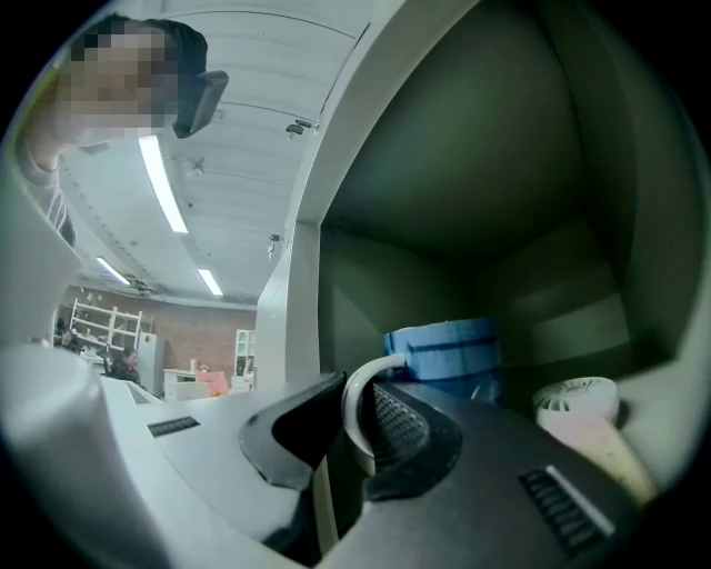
At what distance from the camera does the white handle @ (352, 400) appear? I need it in centimetres.
Around 9.0 cm.
Who's closer to the camera, the spot at (267, 215) or the spot at (353, 421)?
That's the spot at (353, 421).
What distance separates the spot at (253, 237) from the white handle @ (352, 400)? I need it in centimetres.
They're about 277.3 cm apart.
Answer this for the image: the spot at (253, 237) closer to the camera than the spot at (358, 133)? Answer yes or no.
No.
